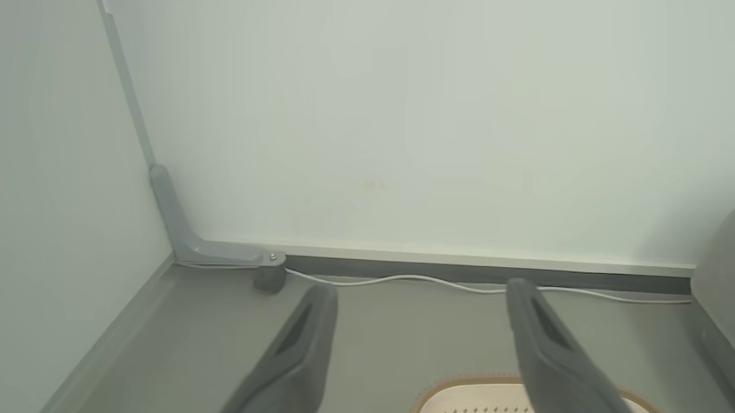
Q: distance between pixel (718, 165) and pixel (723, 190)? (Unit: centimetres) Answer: around 5.9 centimetres
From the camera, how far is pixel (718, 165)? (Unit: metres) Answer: around 0.689 metres
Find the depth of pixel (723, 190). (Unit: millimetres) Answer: around 709 millimetres
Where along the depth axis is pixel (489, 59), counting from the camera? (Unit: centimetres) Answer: around 67.7 centimetres
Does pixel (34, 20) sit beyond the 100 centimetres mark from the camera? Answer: nope
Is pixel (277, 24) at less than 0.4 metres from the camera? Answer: nope
